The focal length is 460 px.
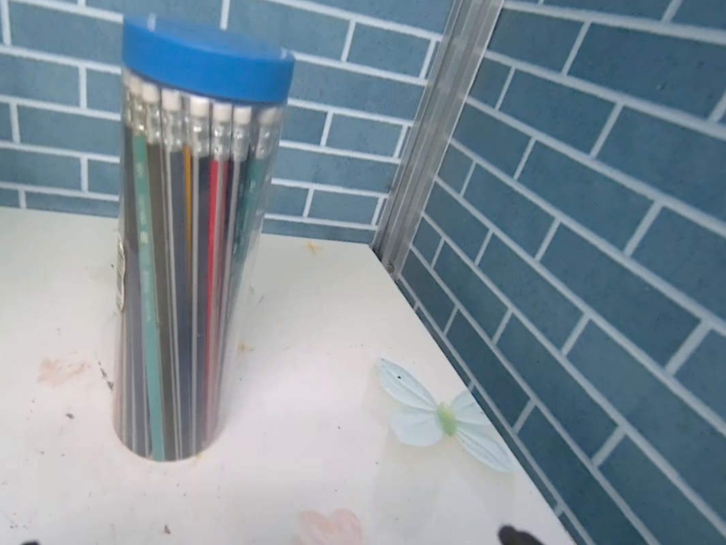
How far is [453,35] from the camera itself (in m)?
0.507

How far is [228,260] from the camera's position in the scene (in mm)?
204

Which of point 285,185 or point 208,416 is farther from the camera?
point 285,185

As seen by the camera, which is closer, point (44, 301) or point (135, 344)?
point (135, 344)

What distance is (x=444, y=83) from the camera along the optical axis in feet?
1.734

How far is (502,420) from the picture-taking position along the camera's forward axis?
0.459 meters

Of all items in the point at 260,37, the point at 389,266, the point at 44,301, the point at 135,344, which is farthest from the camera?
the point at 389,266

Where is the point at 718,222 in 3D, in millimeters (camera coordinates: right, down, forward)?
(208, -27, 334)

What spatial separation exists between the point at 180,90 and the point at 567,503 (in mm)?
394

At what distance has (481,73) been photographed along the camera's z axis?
1.746 feet

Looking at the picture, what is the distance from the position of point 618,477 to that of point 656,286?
127mm

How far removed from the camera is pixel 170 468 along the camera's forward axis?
9.52 inches

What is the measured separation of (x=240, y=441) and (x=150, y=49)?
0.212 meters

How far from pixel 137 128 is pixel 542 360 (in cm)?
37.1

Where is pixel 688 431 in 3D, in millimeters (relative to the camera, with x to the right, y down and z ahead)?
(196, 94, 333)

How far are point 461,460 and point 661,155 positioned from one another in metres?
0.237

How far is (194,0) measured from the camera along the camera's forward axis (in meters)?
0.408

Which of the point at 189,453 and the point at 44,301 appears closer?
the point at 189,453

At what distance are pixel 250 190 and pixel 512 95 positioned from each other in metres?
0.370

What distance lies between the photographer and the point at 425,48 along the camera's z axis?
50.3cm

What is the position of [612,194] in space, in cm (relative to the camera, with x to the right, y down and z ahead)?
(17.8, -5.3, 39.4)

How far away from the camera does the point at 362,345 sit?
1.338 feet

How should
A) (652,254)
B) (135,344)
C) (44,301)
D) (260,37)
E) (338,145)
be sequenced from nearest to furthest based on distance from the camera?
(135,344) → (44,301) → (652,254) → (260,37) → (338,145)
